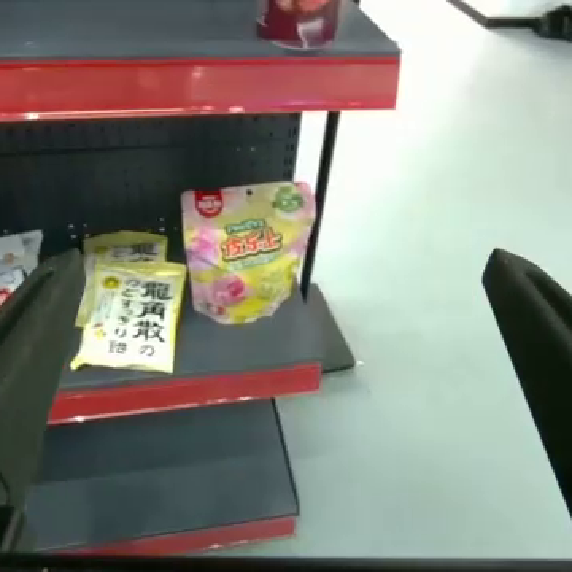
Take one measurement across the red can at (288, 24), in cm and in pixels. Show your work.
True span ≈ 6.2 cm
Edge pixels: (258, 24), (337, 24)
Span in the image = 337 - 258 = 79 px
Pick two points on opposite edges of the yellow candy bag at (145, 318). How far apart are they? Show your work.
True span ≈ 12.3 cm
Edge pixels: (89, 311), (177, 323)
Span in the image = sqrt((177 - 89)^2 + (323 - 311)^2) = 89 px
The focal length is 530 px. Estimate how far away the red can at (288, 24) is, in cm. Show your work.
Depth = focal length * true span / span in the image = 530 * 6.2 / 79 = 41.6 cm
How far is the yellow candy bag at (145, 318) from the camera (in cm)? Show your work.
Depth = focal length * true span / span in the image = 530 * 12.3 / 89 = 73.2 cm
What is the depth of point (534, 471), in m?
1.273
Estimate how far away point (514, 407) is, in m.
1.393
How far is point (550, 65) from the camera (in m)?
2.932
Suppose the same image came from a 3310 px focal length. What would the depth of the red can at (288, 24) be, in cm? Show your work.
Depth = focal length * true span / span in the image = 3310 * 6.2 / 79 = 259.8 cm
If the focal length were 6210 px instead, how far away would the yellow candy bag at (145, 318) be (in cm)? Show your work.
Depth = focal length * true span / span in the image = 6210 * 12.3 / 89 = 858.2 cm
